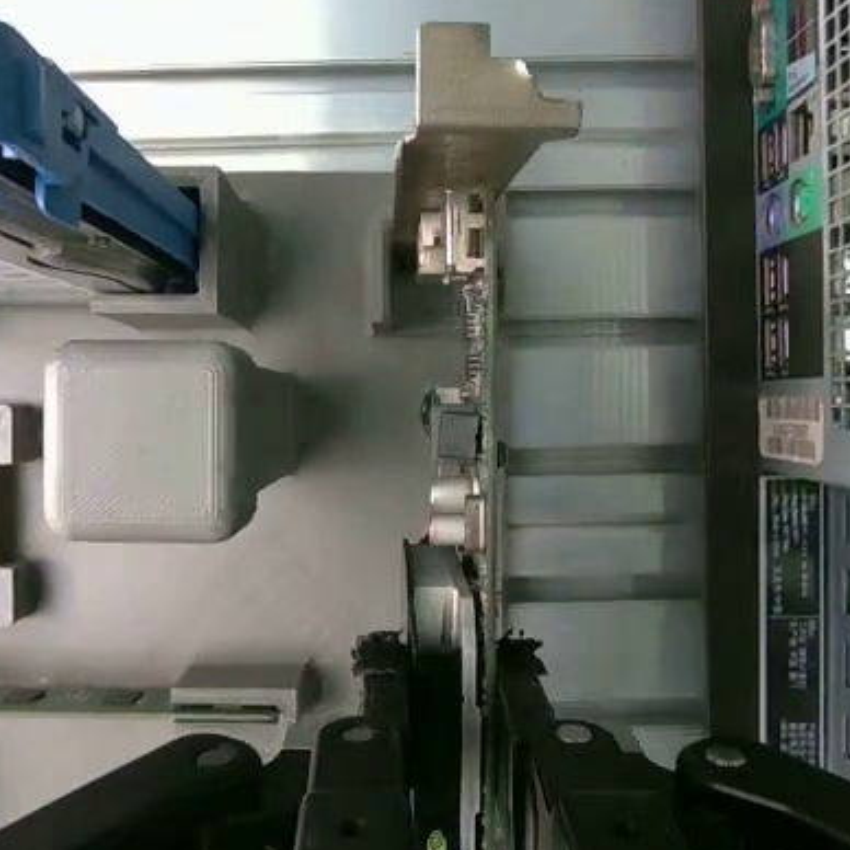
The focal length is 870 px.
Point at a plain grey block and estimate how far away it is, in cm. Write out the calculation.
Location: (167, 439)
Endpoints: (171, 342), (171, 542)
Apparent span = 542 - 342 = 200 px
Actual span ≈ 2.8 cm
Distance = focal length · actual span / apparent span = 870 · 2.8 / 200 = 12.2 cm
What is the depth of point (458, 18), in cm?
26.3
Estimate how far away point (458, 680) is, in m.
0.139
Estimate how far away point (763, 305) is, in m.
0.242
